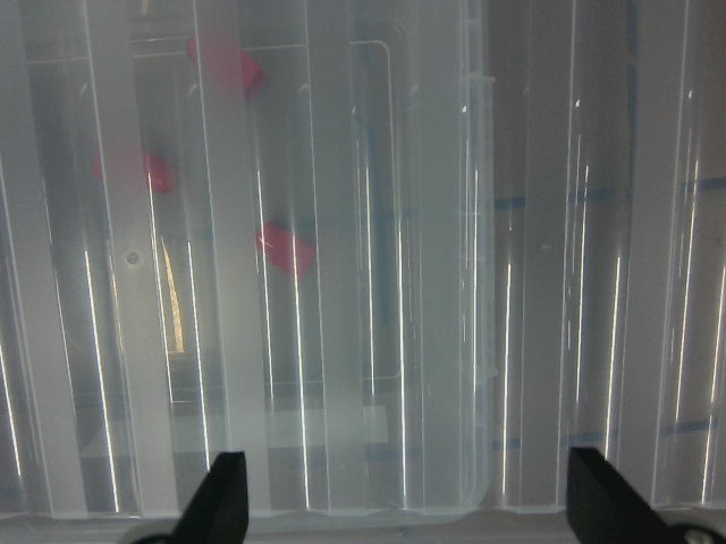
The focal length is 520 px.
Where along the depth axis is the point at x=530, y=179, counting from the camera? 30.5 cm
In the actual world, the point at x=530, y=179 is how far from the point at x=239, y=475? 23.6 cm
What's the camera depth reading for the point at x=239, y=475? 13.6 cm
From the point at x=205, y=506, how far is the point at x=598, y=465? 9.6 cm
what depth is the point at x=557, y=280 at 31.5 cm
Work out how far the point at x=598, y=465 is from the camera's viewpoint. 13.3 cm
